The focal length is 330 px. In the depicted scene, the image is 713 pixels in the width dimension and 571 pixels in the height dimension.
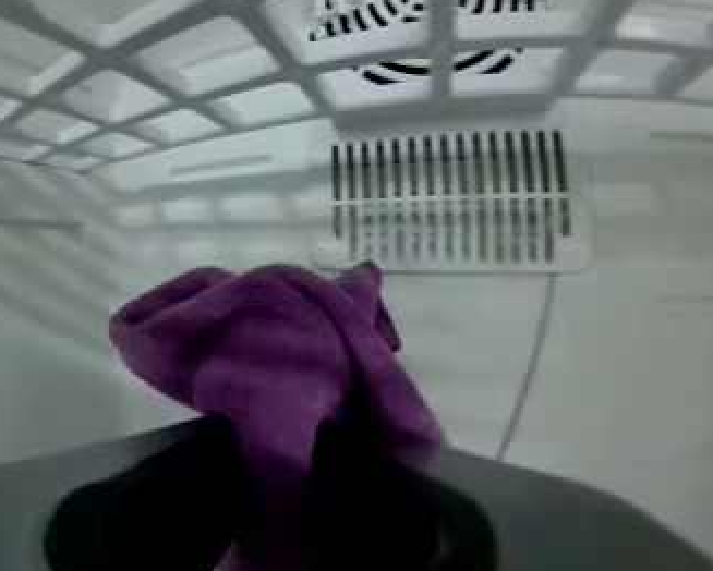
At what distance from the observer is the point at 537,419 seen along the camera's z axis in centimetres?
12.1

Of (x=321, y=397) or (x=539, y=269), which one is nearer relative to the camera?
(x=321, y=397)

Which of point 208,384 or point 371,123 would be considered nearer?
point 208,384

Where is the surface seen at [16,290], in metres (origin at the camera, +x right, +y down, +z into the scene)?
(-0.149, 0.005, 0.097)

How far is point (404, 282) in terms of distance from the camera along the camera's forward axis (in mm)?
126

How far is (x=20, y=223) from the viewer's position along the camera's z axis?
9.7 centimetres

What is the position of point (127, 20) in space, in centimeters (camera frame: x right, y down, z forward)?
(-4.4, -5.5, 4.4)

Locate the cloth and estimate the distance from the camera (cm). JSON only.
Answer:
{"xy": [280, 419], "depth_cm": 8.6}

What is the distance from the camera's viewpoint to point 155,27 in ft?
0.15

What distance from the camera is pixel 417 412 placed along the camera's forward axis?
0.10m

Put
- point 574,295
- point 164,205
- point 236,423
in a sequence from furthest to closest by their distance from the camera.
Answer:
1. point 164,205
2. point 574,295
3. point 236,423

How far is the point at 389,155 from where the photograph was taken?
0.398ft

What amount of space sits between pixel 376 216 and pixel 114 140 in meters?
0.12

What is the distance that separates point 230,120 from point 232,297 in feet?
0.20

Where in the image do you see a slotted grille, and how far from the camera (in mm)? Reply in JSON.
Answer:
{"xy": [450, 195], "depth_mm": 119}

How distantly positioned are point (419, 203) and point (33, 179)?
173 mm

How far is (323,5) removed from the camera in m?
0.11

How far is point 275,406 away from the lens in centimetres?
8.6

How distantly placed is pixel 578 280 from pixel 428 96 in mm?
82
